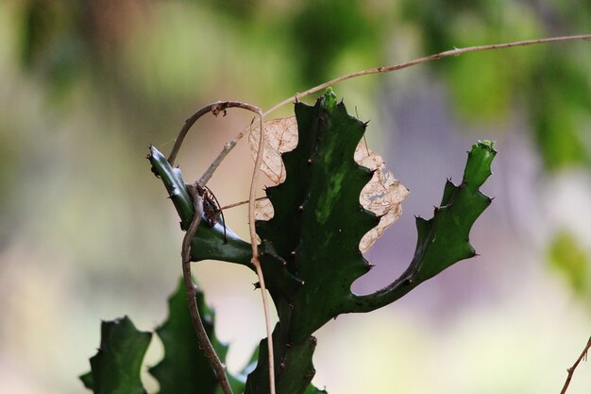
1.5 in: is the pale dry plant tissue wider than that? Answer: Yes.
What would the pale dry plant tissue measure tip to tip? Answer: Approximately 4.3 in.
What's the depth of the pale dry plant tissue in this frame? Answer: Approximately 29.7 in.
